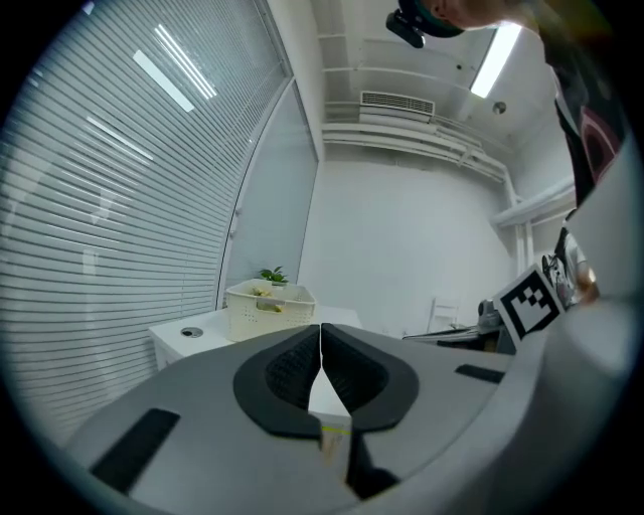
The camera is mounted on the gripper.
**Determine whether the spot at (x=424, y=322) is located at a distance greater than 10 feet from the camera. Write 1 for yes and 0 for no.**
0

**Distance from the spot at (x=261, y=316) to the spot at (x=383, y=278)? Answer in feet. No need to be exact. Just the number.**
5

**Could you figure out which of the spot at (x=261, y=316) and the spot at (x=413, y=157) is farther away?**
spot at (x=413, y=157)

